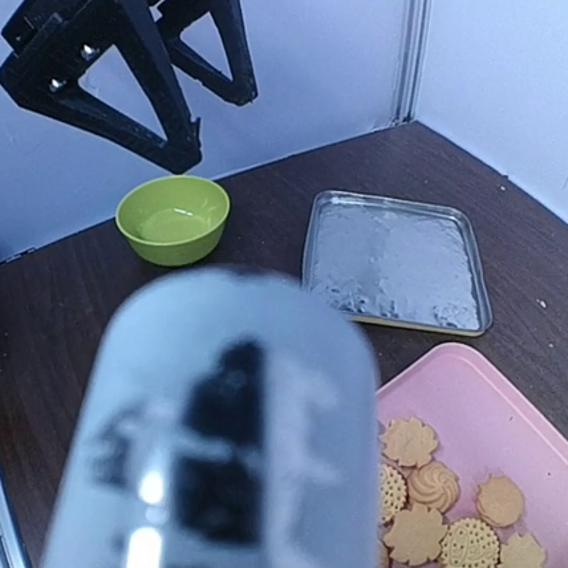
**If the hand keeps moving straight where it points, how far until the fingertips are level with the pink tray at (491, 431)?**
about 17.7 cm

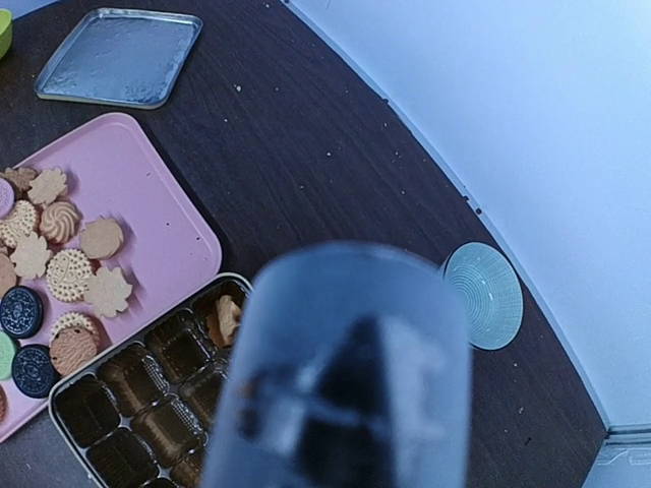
**If the hand keeps moving straight where it points, how far until the fingertips are level with the pink tray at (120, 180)?**
about 22.5 cm

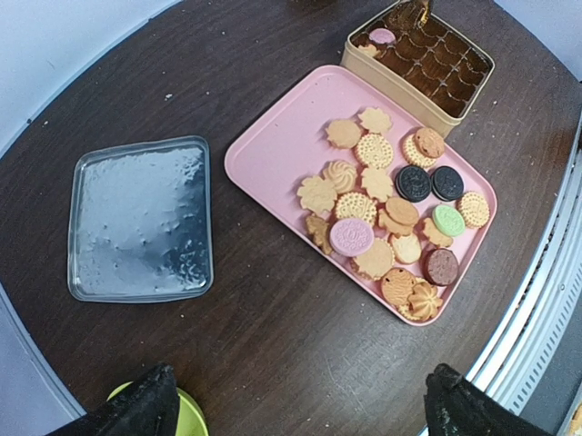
**If the hand keeps moving straight where it points, how far until the fingertips are level with the green cookie at (447, 218)?**
about 24.8 cm

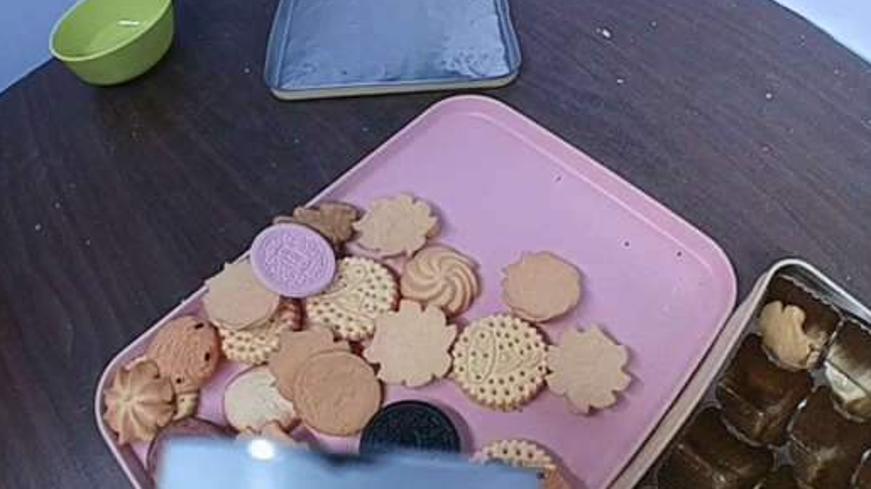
**If the hand keeps moving straight where it points, how far until the fingertips are level with the pink cookie?**
about 18.7 cm

